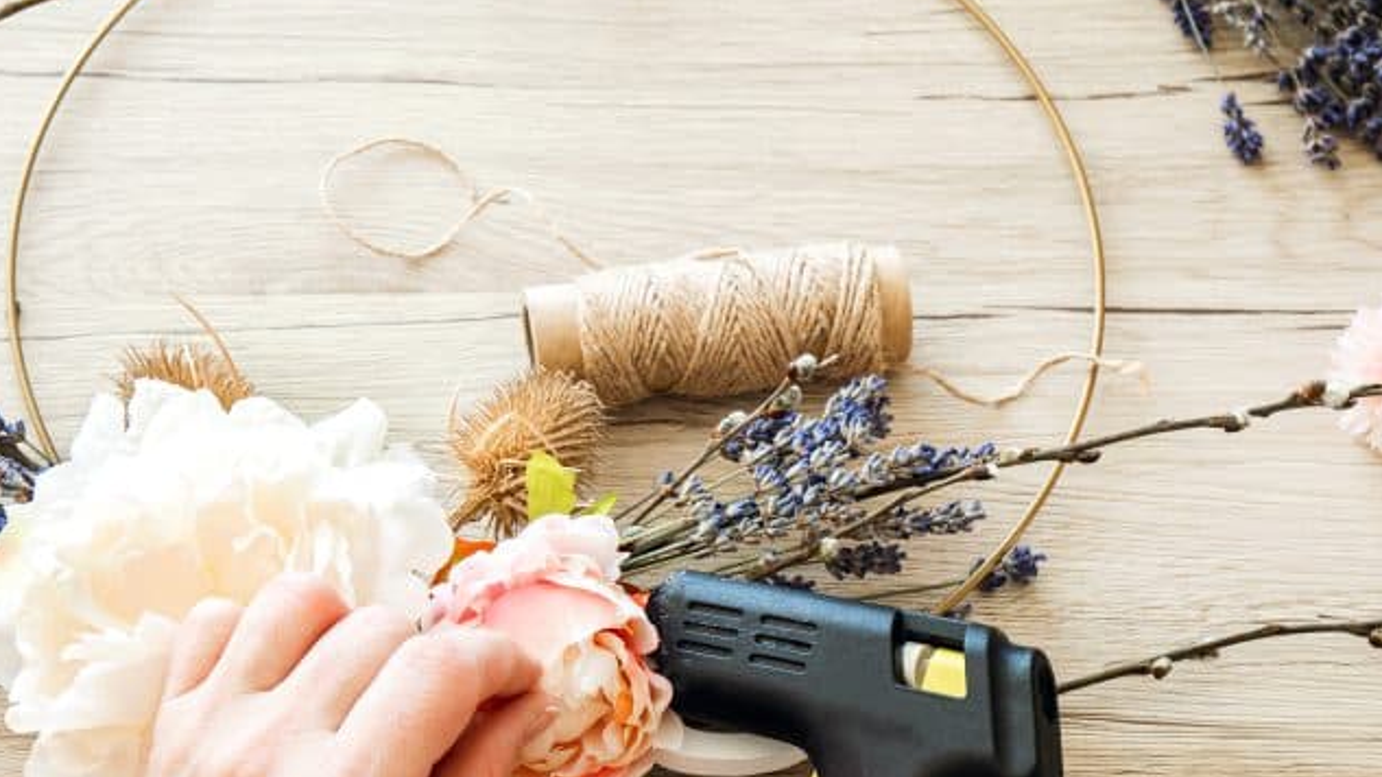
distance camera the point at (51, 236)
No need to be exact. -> I'd say 61 cm.
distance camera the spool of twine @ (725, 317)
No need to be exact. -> I'd say 58 cm.
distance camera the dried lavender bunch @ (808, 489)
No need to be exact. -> I'd say 55 cm.
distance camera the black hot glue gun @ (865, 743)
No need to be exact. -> I'd say 54 cm.
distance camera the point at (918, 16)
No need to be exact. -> I'd say 63 cm.
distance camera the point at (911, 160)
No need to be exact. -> I'd say 62 cm.
